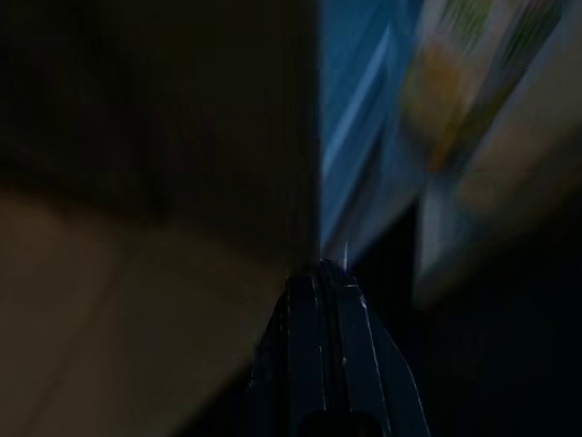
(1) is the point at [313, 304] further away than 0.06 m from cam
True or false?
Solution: true
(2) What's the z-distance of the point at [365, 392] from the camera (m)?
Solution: About 0.068 m.
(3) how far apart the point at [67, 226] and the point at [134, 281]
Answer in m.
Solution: Just about 0.179 m.
